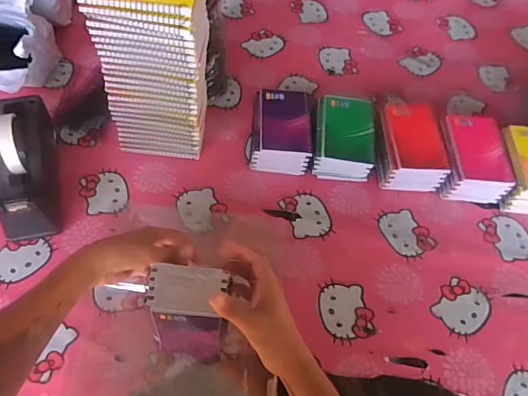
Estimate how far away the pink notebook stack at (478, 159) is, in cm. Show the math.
Edge pixels: (478, 116), (478, 204)
Real span ≈ 14.4 cm
Span in pixels = 204 - 116 = 88 px
Focal length ≈ 440 px
Depth = focal length * real span / span in pixels = 440 * 14.4 / 88 = 72.0 cm
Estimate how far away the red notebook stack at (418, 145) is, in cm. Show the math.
Edge pixels: (413, 102), (413, 191)
Real span ≈ 14.8 cm
Span in pixels = 191 - 102 = 89 px
Depth = focal length * real span / span in pixels = 440 * 14.8 / 89 = 73.2 cm
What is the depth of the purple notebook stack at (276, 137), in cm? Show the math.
Edge pixels: (280, 90), (280, 174)
Real span ≈ 14.1 cm
Span in pixels = 174 - 90 = 84 px
Depth = focal length * real span / span in pixels = 440 * 14.1 / 84 = 73.9 cm
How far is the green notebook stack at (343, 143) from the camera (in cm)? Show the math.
Edge pixels: (344, 96), (345, 181)
Real span ≈ 14.0 cm
Span in pixels = sqrt((345 - 344)^2 + (181 - 96)^2) = 85 px
Depth = focal length * real span / span in pixels = 440 * 14.0 / 85 = 72.5 cm
